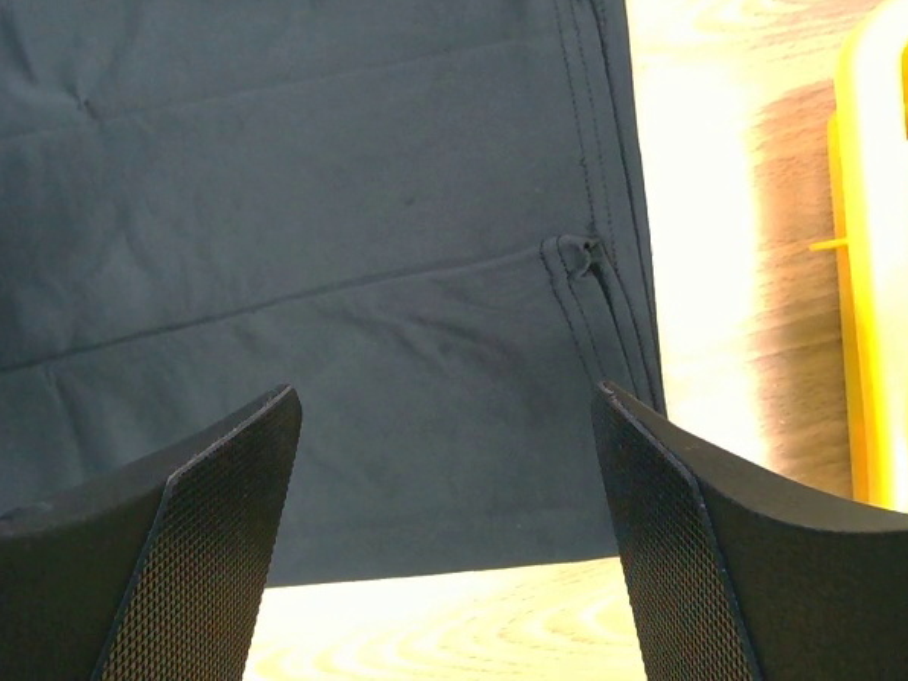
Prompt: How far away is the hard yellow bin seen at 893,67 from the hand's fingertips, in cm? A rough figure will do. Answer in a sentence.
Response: Distance from the claw tips to the hard yellow bin seen at 893,67 is estimated at 14 cm.

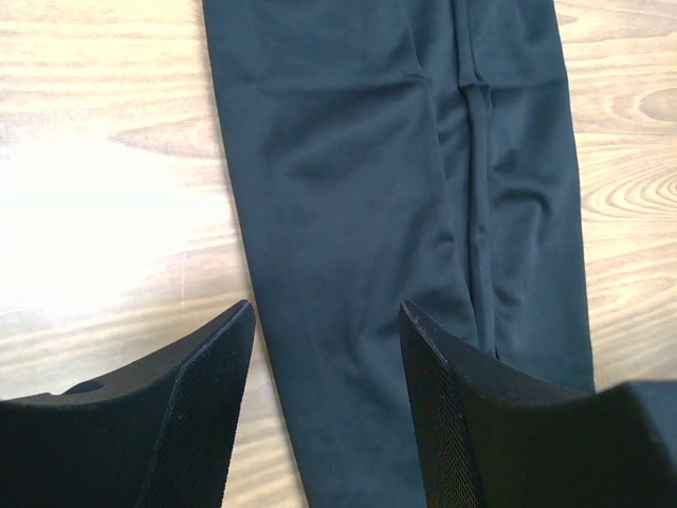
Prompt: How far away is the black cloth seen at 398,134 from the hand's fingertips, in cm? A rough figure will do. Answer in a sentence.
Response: Distance from the claw tips to the black cloth seen at 398,134 is estimated at 13 cm.

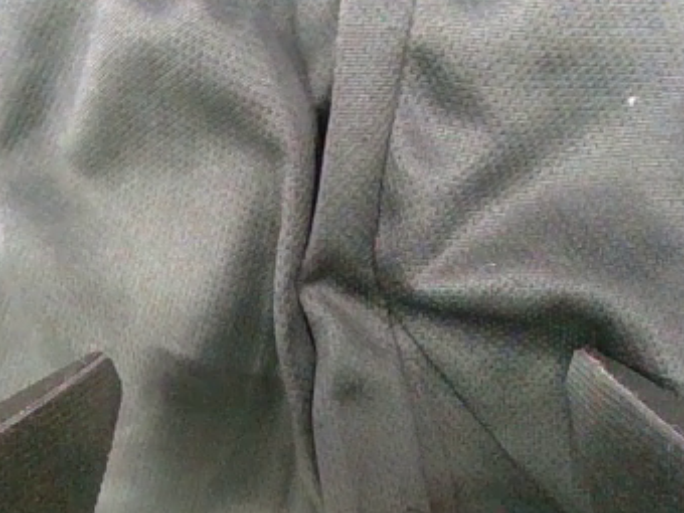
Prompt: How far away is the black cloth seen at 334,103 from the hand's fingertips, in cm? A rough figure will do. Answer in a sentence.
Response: Distance from the claw tips to the black cloth seen at 334,103 is estimated at 5 cm.

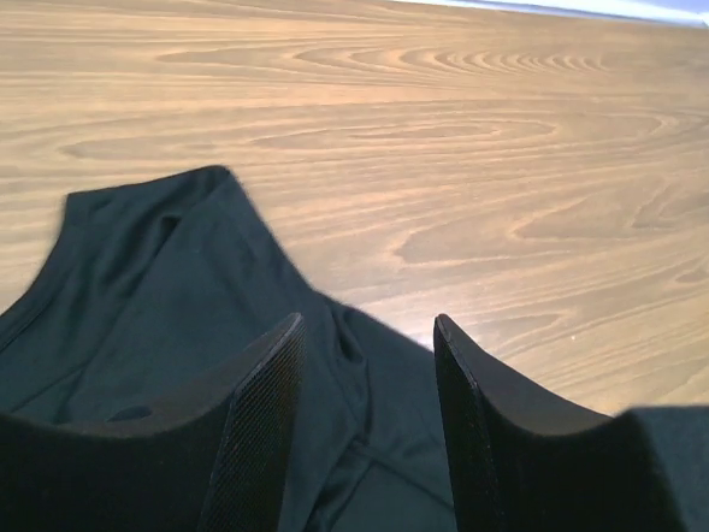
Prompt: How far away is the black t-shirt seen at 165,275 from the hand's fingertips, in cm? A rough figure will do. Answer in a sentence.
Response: Distance from the claw tips to the black t-shirt seen at 165,275 is estimated at 18 cm.

